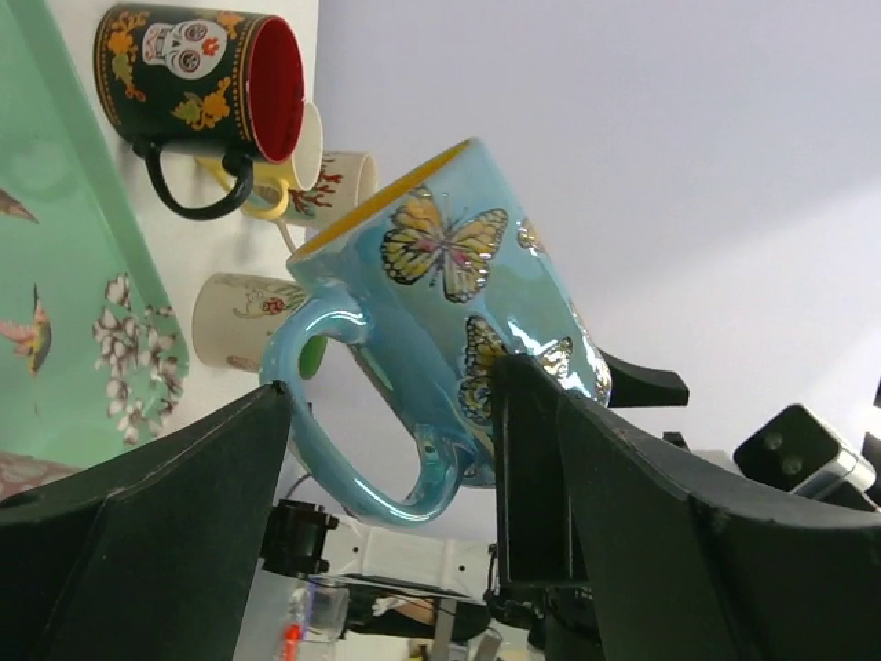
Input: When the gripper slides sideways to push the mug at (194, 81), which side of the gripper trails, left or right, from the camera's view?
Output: right
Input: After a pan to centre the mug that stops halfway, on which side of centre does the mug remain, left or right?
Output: left
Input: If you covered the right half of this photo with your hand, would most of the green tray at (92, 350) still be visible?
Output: yes
